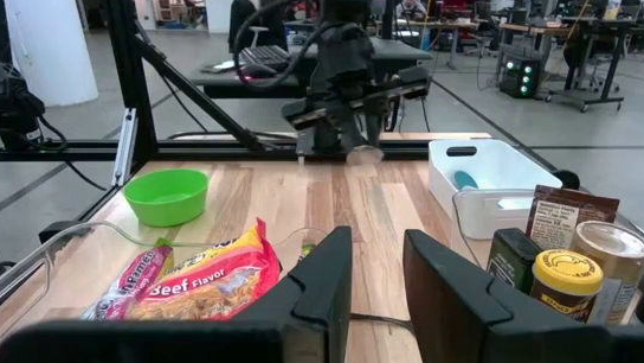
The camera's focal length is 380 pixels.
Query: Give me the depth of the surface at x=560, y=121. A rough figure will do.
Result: 154 in.
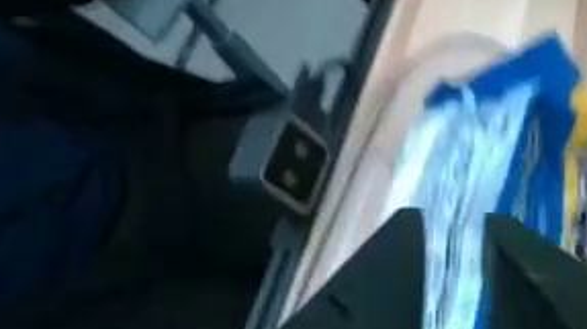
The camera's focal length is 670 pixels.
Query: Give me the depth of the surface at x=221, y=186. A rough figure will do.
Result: 31 in.
